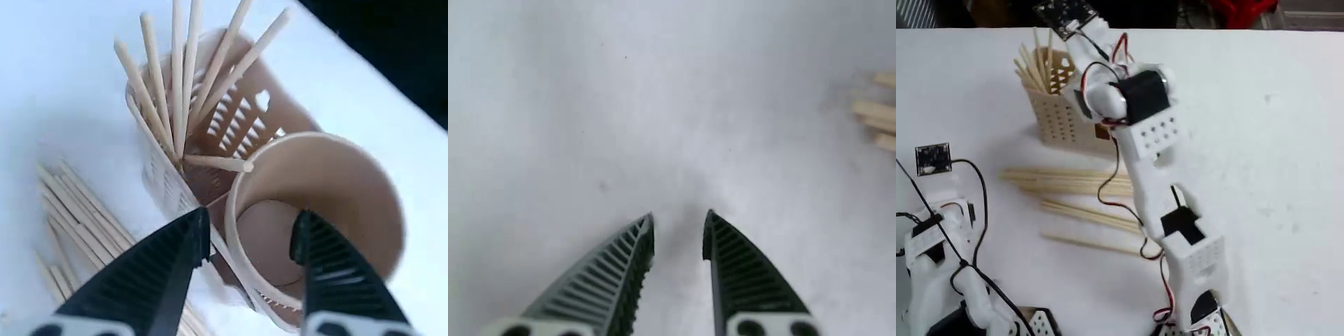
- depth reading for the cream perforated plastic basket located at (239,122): 0.267 meters
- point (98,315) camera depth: 0.083 meters
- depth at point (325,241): 0.112 meters
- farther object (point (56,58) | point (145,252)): point (56,58)
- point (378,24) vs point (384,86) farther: point (378,24)
